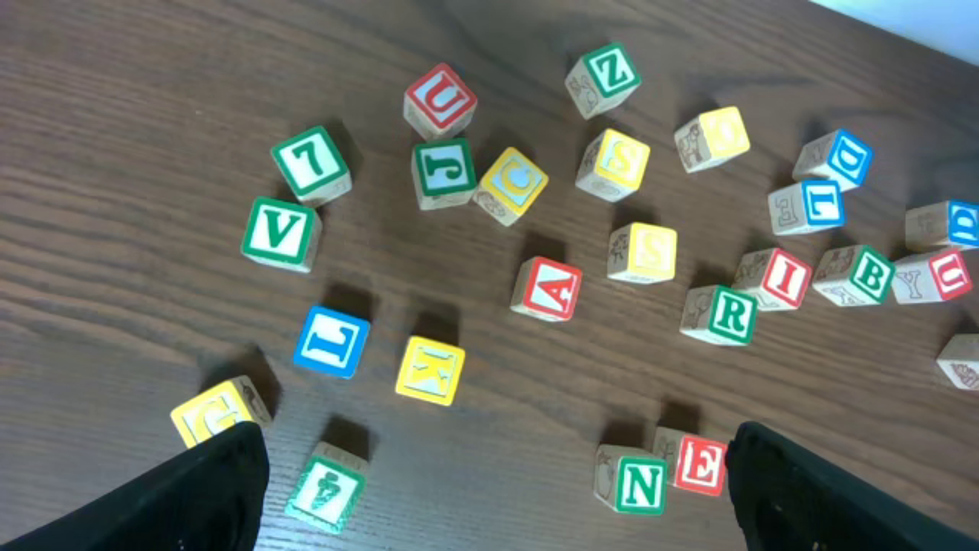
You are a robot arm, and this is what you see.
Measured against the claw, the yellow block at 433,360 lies left.
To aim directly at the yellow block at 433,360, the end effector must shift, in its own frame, down.
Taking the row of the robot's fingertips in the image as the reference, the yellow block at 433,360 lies above it.
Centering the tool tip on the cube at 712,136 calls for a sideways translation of 0.137 metres right.
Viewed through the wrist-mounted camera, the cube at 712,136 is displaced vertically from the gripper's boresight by 0.014 metres up.
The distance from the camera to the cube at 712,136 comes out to 0.309 metres.
